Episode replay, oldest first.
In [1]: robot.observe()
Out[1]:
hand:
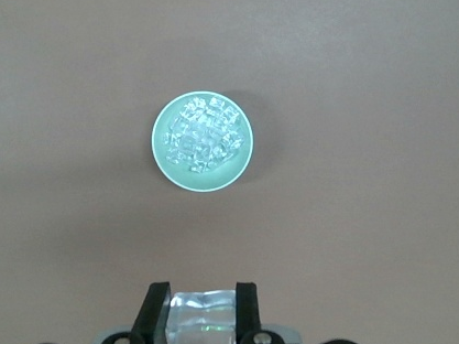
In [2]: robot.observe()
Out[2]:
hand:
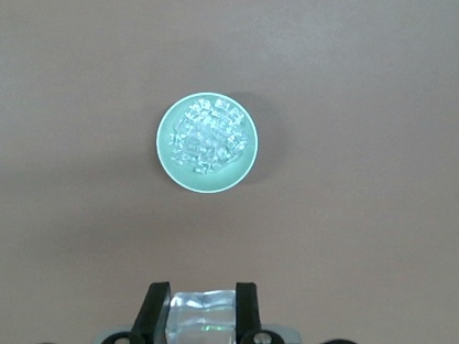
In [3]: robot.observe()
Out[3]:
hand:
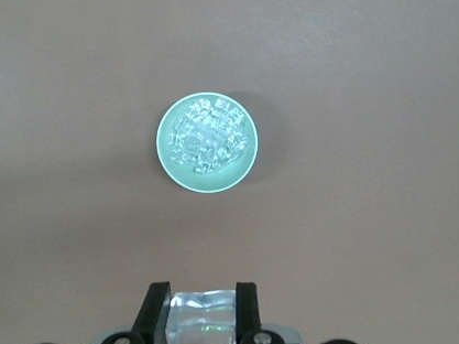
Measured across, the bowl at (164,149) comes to 137 mm.
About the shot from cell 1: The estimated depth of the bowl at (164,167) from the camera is 581 mm.
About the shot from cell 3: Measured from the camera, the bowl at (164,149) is 582 mm away.
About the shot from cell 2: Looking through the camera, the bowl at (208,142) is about 591 mm away.
